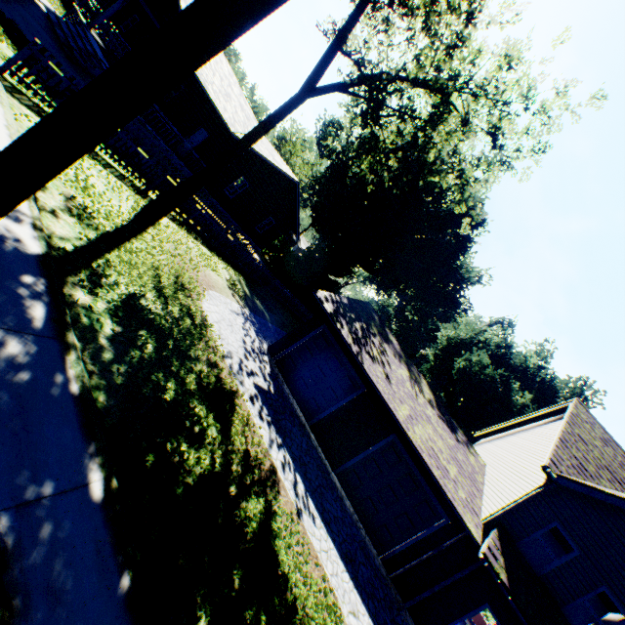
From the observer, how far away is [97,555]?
3518mm

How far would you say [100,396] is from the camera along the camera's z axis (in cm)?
493

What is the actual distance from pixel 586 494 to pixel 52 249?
16.8m

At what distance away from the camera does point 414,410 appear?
43.8ft

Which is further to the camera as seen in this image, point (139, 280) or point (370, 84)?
point (370, 84)

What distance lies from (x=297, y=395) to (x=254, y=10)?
13.6 meters

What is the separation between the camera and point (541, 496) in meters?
11.0

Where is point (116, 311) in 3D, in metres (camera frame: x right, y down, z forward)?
(-4.08, -0.03, 6.51)

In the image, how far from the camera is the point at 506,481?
12.8 m

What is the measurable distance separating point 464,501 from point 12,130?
16784 mm

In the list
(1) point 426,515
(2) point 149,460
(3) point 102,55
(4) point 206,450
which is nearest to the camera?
(2) point 149,460

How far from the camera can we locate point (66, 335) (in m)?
4.93

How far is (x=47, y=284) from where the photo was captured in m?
5.20

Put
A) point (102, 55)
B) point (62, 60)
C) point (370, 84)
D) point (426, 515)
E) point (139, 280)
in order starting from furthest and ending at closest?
1. point (102, 55)
2. point (62, 60)
3. point (426, 515)
4. point (370, 84)
5. point (139, 280)

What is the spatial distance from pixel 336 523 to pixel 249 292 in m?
12.9

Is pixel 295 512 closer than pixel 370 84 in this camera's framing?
Yes

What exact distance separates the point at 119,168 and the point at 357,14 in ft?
34.0

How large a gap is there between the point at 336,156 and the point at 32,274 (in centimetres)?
3680

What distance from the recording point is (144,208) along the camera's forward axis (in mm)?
11586

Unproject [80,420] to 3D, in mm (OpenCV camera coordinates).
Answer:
(-3189, 1484, 4297)

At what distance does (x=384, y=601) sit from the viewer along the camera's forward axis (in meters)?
9.85

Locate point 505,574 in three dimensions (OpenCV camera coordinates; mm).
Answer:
(6104, 8299, 9891)

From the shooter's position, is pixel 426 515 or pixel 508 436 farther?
pixel 508 436
